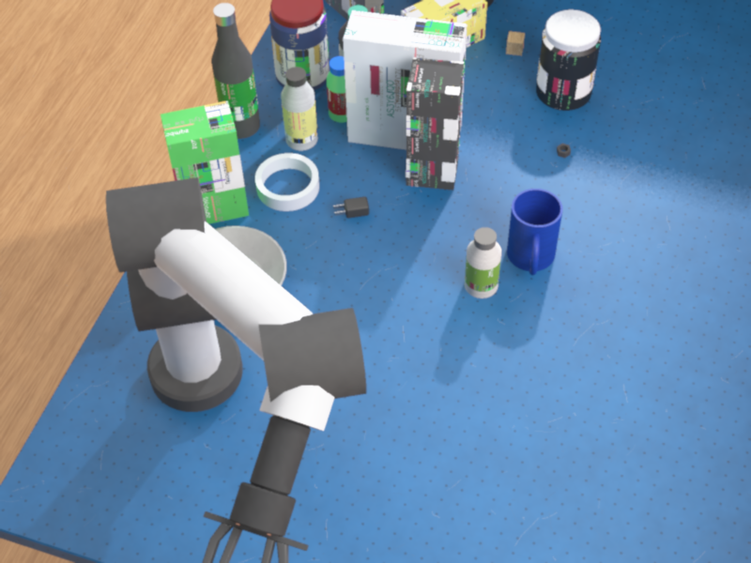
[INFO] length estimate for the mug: 0.1m.
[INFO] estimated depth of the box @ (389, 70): 1.7m.
